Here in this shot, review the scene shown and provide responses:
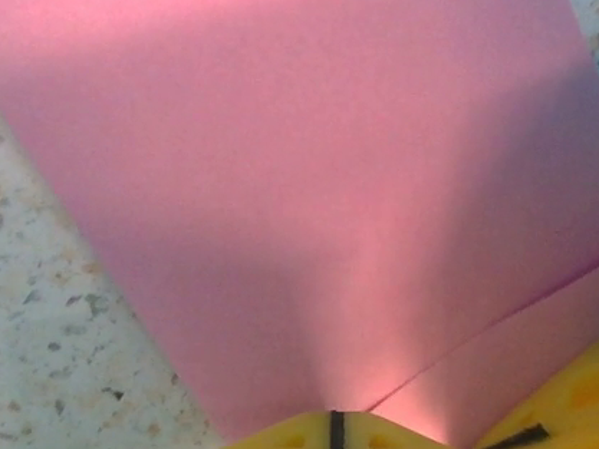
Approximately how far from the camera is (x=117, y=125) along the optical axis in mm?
89

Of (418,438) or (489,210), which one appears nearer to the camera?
(418,438)

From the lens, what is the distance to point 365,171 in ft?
0.321

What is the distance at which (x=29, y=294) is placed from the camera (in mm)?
88

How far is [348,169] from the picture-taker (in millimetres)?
97

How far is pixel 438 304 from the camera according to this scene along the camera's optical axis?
0.337ft

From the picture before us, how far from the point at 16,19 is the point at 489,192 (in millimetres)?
83

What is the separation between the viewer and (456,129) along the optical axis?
0.330 feet

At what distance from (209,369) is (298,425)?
0.020 m

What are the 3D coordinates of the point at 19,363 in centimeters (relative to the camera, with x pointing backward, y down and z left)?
(-8.9, 2.2, 4.4)

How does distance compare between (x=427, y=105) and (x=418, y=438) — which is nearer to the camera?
(x=418, y=438)

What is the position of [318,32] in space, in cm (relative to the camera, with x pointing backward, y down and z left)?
(-9.4, -3.2, -0.3)

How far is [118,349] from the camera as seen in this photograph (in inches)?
3.61

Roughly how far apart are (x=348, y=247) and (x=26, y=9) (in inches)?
2.44

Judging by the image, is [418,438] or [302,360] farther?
[302,360]

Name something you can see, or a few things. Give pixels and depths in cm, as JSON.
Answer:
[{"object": "folded pink paper", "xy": [302, 139], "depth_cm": 9.5}]

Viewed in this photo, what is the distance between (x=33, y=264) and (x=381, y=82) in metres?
0.064

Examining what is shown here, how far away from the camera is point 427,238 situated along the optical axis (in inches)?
3.98
